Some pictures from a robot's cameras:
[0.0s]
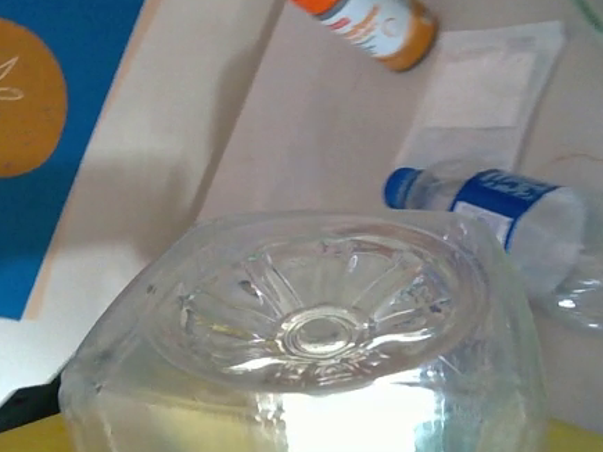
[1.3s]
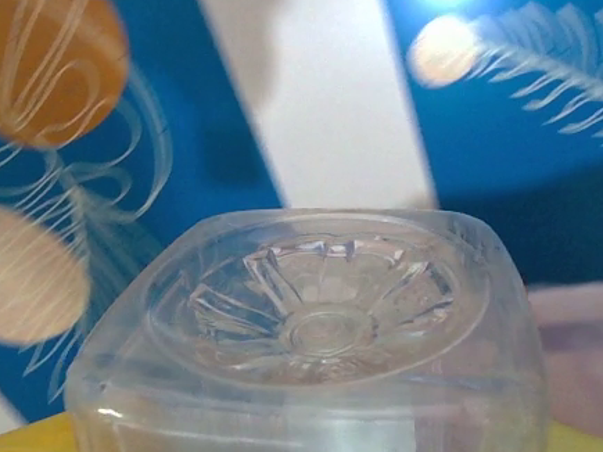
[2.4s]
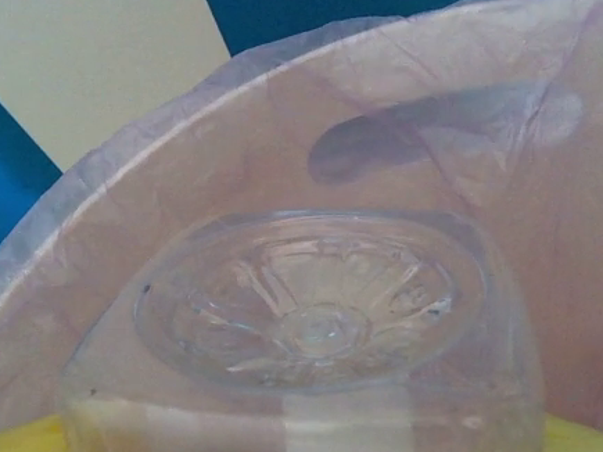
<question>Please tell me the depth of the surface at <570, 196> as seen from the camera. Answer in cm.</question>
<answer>19.1</answer>
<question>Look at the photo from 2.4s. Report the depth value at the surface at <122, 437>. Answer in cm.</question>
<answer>6.2</answer>
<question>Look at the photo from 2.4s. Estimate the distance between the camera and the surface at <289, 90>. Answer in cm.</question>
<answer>16.6</answer>
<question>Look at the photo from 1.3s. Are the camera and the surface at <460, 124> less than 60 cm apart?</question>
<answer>Yes.</answer>
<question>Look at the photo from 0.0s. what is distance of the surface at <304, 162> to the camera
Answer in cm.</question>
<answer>49.8</answer>
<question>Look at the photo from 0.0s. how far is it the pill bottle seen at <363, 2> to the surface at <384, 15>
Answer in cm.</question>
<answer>2.0</answer>
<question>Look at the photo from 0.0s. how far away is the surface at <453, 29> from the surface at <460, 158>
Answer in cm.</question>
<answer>10.9</answer>
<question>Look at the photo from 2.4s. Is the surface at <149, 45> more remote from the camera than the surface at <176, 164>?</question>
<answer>Yes.</answer>
